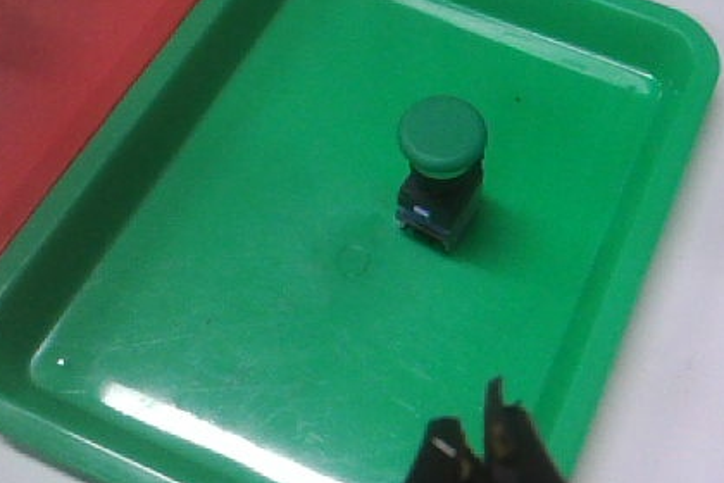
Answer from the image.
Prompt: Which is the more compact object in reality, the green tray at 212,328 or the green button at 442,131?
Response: the green button

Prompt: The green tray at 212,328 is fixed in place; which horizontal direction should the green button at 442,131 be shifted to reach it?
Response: left

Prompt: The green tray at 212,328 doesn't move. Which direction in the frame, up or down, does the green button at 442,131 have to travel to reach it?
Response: down

